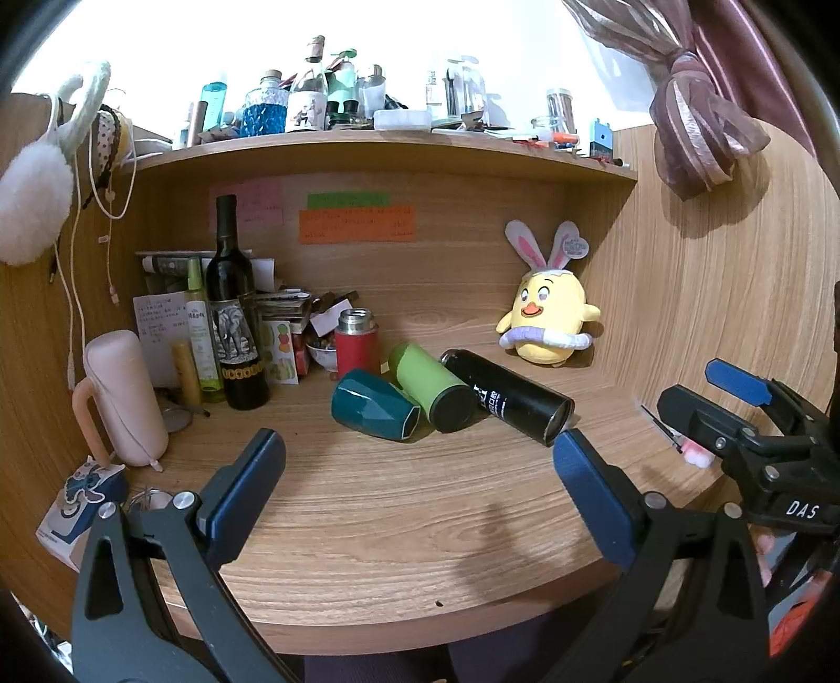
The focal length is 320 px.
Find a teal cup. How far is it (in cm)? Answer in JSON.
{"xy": [372, 405], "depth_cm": 34.9}
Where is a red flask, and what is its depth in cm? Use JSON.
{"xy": [357, 341], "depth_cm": 40.3}
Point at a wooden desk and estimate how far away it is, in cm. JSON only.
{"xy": [399, 515], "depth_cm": 25.9}
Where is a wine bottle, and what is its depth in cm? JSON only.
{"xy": [231, 310], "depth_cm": 35.2}
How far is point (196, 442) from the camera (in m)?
0.319
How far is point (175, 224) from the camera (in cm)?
44.1
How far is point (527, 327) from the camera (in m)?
0.516
